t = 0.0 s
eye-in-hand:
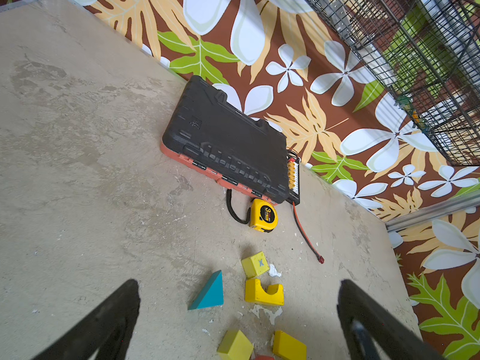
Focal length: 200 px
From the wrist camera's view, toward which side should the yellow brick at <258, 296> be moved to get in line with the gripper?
Left.

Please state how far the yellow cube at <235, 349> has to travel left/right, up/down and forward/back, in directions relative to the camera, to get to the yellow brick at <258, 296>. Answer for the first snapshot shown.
1.4 inches to the right, 1.3 inches up, 2.1 inches forward.

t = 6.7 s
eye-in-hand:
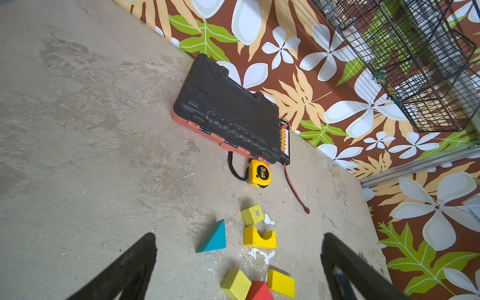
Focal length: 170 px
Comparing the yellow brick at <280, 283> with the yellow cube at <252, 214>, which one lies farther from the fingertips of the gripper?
The yellow brick.

